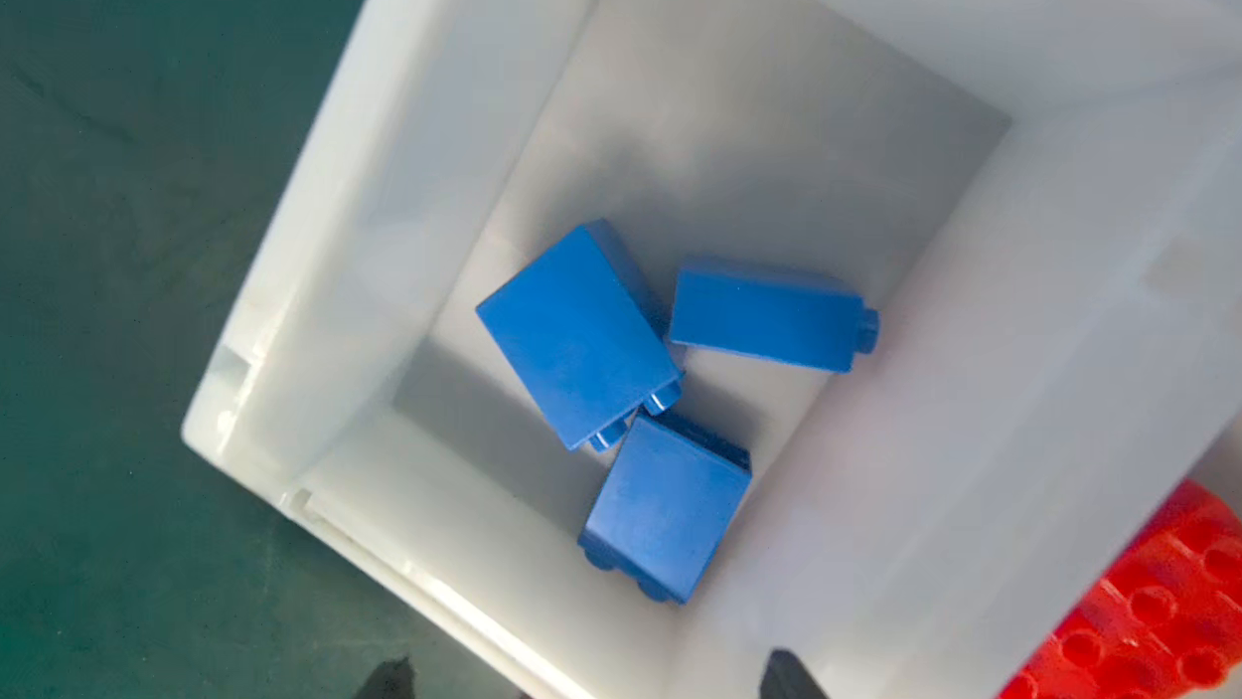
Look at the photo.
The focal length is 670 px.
Measure the width of the blue brick seen at [683, 472] from the image.
Answer:
3.1 cm.
What's the distance to the blue brick seen at [683, 472] from the camera position?
Answer:
16.2 cm.
I'm wondering how far the blue lego seen at [577, 319] is from the blue brick seen at [683, 472].
Answer:
4.4 cm.
Work out how far the blue lego seen at [577, 319] is from the camera's viewpoint.
Answer:
15.1 cm.
